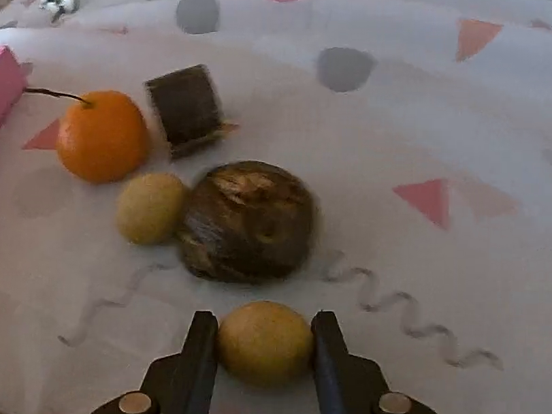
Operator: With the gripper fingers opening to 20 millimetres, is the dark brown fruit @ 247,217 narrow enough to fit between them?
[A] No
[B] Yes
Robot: [A] No
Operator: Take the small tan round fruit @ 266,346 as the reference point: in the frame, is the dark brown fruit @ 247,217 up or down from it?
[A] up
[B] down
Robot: [A] up
